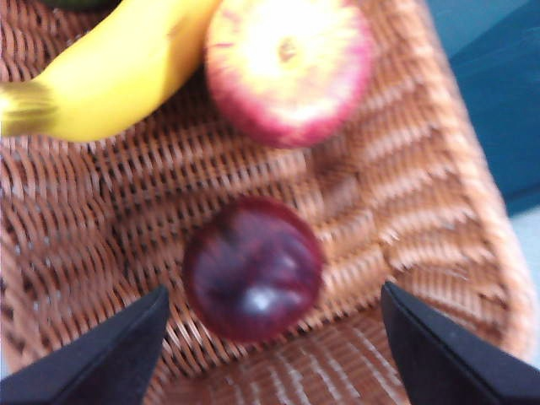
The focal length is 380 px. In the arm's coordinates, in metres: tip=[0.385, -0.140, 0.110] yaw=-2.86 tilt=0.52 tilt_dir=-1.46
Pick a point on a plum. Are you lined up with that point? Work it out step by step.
Plum: at (254, 268)
Spot straight below the gripper: (275, 291)
Gap right in the picture ≈ -0.007 m
Gap up in the picture ≈ 0.008 m
Picture right, in the arm's axes = (cos(yaw), sin(yaw)) = (cos(-2.86), sin(-2.86)) = (-0.961, -0.278)
Picture up, in the arm's axes = (-sin(yaw), cos(yaw)) = (0.278, -0.961)
Move = gap right × picture right + gap up × picture up = -0.007 × (-0.961, -0.278) + 0.008 × (0.278, -0.961) = (0.009, -0.006) m
Target = tip + move = (0.385, -0.140) + (0.009, -0.006) = (0.394, -0.146) m
Distance to move = √(0.009² + (-0.006)²) = 0.011 m
Lined up (within 0.02 m)? 0.011 < 0.02, so yes
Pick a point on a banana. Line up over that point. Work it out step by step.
Banana: at (110, 76)
Spot straight below the gripper: (275, 291)
Gap right in the picture ≈ -0.062 m
Gap up in the picture ≈ 0.080 m
Picture right, in the arm's axes = (cos(yaw), sin(yaw)) = (cos(-2.86), sin(-2.86)) = (-0.961, -0.278)
Picture up, in the arm's axes = (-sin(yaw), cos(yaw)) = (0.278, -0.961)
Move = gap right × picture right + gap up × picture up = -0.062 × (-0.961, -0.278) + 0.080 × (0.278, -0.961) = (0.082, -0.060) m
Target = tip + move = (0.385, -0.140) + (0.082, -0.060) = (0.467, -0.200) m
Distance to move = √(0.082² + (-0.060)²) = 0.102 m
Already lined up (within 0.02 m)? 0.102 ≥ 0.02, so no
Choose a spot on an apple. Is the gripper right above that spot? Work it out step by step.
Apple: at (288, 68)
Spot straight below the gripper: (275, 291)
Gap right in the picture ≈ 0.005 m
Gap up in the picture ≈ 0.082 m
Picture right, in the arm's axes = (cos(yaw), sin(yaw)) = (cos(-2.86), sin(-2.86)) = (-0.961, -0.278)
Picture up, in the arm's axes = (-sin(yaw), cos(yaw)) = (0.278, -0.961)
Move = gap right × picture right + gap up × picture up = 0.005 × (-0.961, -0.278) + 0.082 × (0.278, -0.961) = (0.018, -0.080) m
Target = tip + move = (0.385, -0.140) + (0.018, -0.080) = (0.403, -0.220) m
Distance to move = √(0.018² + (-0.080)²) = 0.082 m
Lined up (within 0.02 m)? 0.082 ≥ 0.02, so no
